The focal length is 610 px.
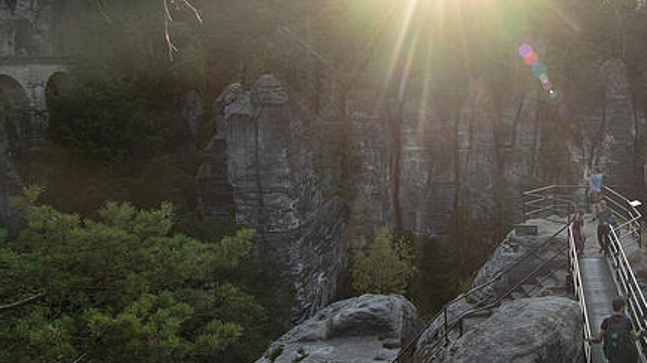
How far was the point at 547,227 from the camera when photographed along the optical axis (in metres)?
17.9

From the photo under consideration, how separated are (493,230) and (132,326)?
20.3m

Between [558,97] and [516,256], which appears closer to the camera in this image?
[516,256]

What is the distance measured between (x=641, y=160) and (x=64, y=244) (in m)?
24.5

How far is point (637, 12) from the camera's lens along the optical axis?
27976mm

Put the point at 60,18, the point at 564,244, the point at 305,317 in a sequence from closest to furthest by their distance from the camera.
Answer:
the point at 564,244 → the point at 305,317 → the point at 60,18

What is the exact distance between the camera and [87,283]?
12.8 meters

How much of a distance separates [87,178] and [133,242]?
54.2ft

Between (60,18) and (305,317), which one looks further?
(60,18)

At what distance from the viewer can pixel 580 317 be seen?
9.32 metres

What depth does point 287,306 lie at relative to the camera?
26762 millimetres

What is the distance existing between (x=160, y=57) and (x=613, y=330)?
1044 inches

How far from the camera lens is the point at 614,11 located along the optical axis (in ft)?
93.4

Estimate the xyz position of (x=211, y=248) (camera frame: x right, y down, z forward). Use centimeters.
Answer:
(-262, 165, 1597)

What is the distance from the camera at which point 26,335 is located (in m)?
10.9

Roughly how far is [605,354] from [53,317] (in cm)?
1033

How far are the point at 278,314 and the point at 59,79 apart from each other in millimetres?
15563

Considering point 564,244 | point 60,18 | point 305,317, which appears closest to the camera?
point 564,244

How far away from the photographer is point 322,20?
30.1m

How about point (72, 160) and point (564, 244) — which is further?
point (72, 160)

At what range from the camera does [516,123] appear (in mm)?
28474

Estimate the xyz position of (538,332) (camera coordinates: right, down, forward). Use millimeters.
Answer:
(3011, 2110, 8104)

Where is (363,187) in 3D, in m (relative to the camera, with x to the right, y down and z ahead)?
(2.15, 0.27, 30.17)
